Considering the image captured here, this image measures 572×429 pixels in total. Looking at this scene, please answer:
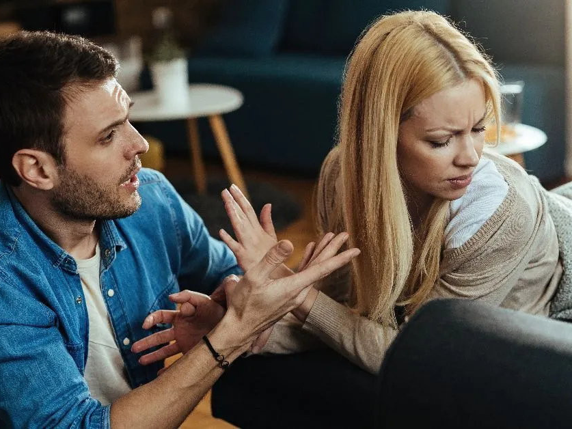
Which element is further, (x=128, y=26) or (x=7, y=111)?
(x=128, y=26)

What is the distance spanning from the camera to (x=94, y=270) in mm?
1507

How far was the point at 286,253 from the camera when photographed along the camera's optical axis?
1.29m

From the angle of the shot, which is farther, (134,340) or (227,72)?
(227,72)

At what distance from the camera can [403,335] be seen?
85 centimetres

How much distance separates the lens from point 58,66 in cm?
134

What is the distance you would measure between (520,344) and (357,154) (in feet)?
2.15

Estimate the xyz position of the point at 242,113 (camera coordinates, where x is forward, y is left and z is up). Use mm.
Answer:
(4738, 224, 516)

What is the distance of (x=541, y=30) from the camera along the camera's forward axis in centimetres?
426

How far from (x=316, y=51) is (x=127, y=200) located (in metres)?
3.75

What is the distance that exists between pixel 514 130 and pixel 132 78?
8.99 feet

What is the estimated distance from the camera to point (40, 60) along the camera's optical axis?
1.34 meters

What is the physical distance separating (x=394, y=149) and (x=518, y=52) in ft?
10.5

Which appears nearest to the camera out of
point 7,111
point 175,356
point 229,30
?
point 7,111

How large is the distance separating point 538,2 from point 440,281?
315cm

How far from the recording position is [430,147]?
138 centimetres

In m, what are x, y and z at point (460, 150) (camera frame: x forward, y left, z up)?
(1.37, -0.26, 0.09)

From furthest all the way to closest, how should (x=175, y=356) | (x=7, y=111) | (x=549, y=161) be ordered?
(x=549, y=161) → (x=175, y=356) → (x=7, y=111)

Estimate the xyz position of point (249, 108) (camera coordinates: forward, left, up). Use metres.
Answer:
(4.68, 0.19, 0.54)

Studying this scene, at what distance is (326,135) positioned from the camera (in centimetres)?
433

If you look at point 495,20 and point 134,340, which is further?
point 495,20

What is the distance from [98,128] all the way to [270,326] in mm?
393

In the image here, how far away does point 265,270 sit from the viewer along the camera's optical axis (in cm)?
131
